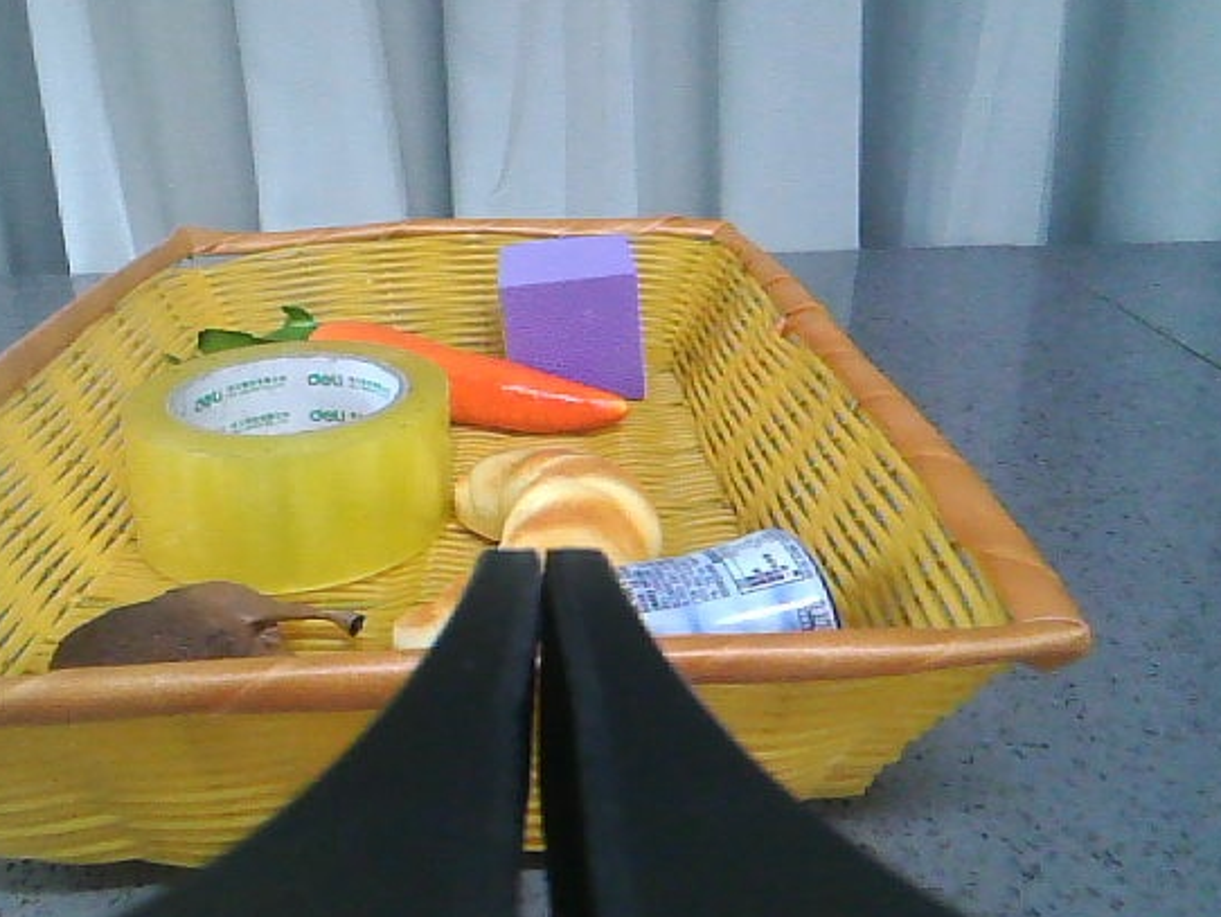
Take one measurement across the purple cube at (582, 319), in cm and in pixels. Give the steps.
Actual span ~ 5.8 cm
Endpoints: (503, 326), (640, 315)
Apparent span = sqrt((640 - 503)**2 + (326 - 315)**2) = 137 px
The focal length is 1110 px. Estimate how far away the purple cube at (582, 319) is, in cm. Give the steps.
Distance = focal length * actual span / apparent span = 1110 * 5.8 / 137 = 47.0 cm
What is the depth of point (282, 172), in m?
0.728
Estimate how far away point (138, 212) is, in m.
0.748
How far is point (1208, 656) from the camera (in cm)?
32.0
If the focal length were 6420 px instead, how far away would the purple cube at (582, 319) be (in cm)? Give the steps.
Distance = focal length * actual span / apparent span = 6420 * 5.8 / 137 = 271.8 cm
